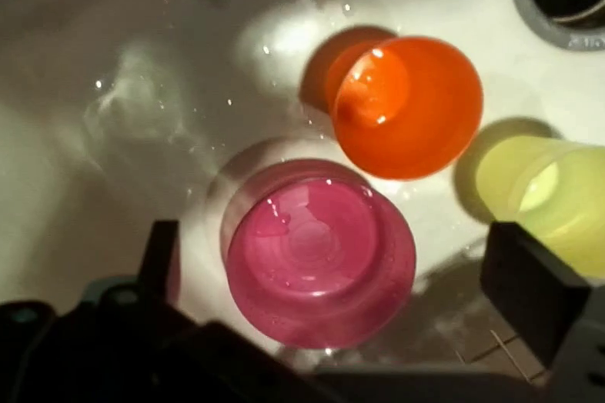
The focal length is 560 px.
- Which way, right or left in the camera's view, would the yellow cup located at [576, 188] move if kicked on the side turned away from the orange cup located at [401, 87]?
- left
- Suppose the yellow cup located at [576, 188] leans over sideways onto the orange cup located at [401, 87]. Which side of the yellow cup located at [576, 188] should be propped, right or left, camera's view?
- left
